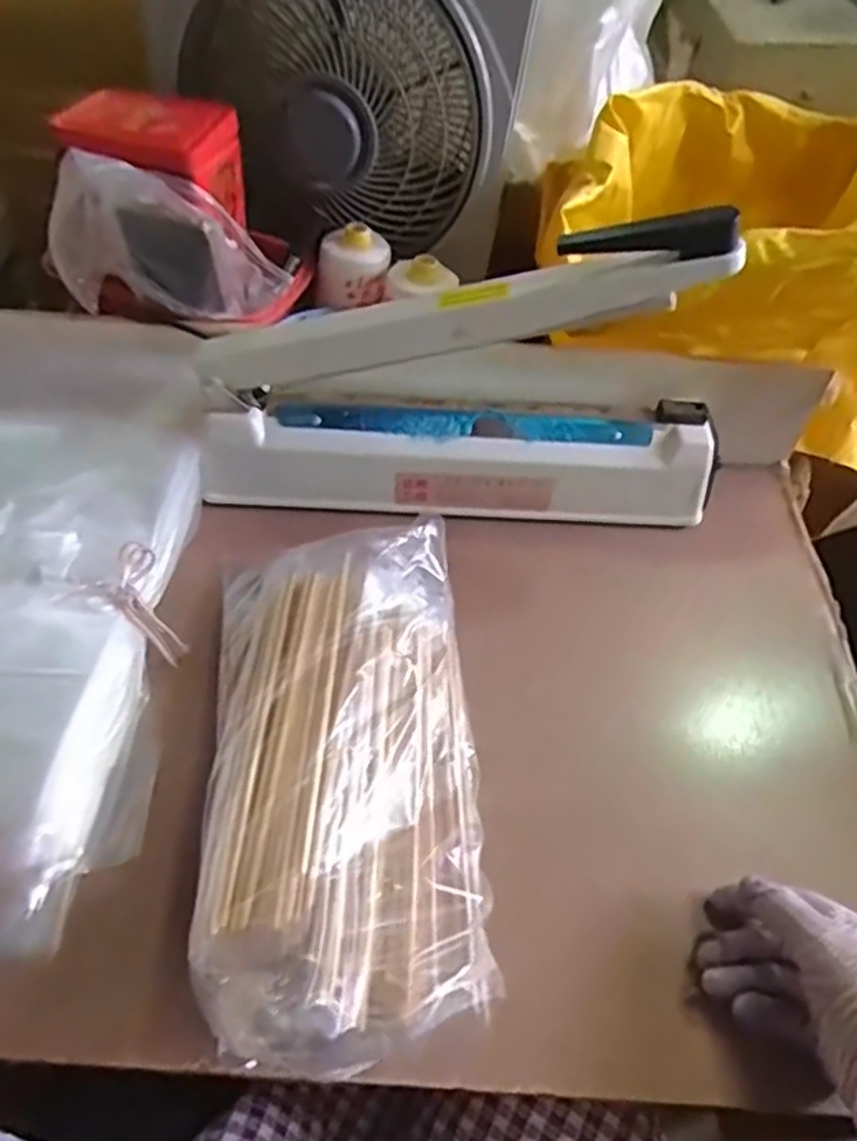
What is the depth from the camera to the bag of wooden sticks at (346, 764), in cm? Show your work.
Edge pixels: (296, 547), (357, 1074)
Actual size across the view: about 32.4 cm
Size in the image = sqrt((357 - 296)^2 + (1074 - 547)^2) = 531 px
Focal length: about 760 px
Distance from the camera = focal length * actual size / size in the image = 760 * 32.4 / 531 = 46.4 cm
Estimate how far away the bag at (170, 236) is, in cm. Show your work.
Edge pixels: (49, 216), (294, 282)
Actual size across the view: about 20.5 cm
Size in the image = sqrt((294 - 49)^2 + (282 - 216)^2) = 254 px
Distance from the camera = focal length * actual size / size in the image = 760 * 20.5 / 254 = 61.3 cm
